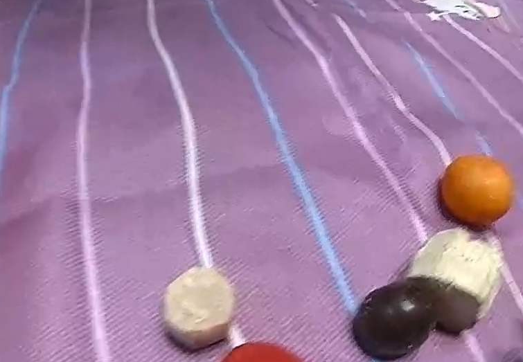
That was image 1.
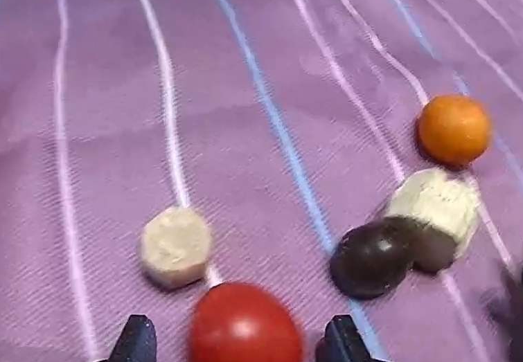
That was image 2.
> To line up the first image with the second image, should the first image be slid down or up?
up
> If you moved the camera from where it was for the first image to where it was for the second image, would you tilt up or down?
down
